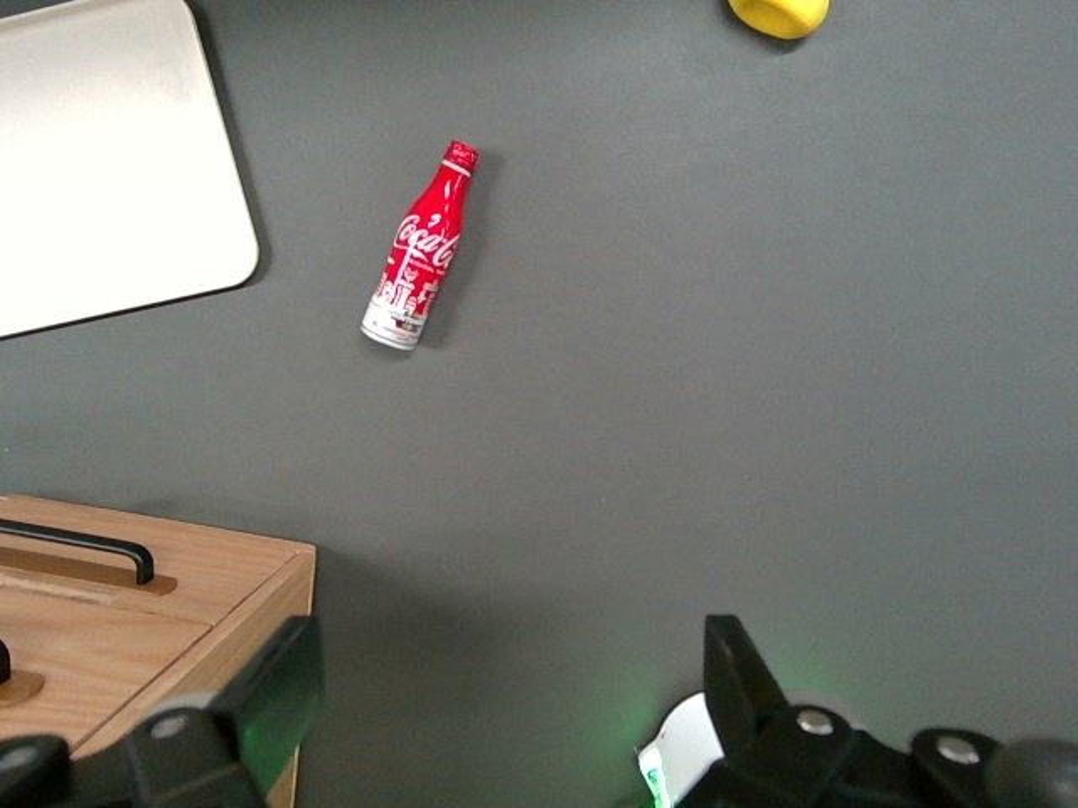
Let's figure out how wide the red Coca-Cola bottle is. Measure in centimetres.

5.3

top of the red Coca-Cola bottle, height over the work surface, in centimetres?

5.3

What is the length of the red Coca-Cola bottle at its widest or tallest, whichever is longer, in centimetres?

18.4

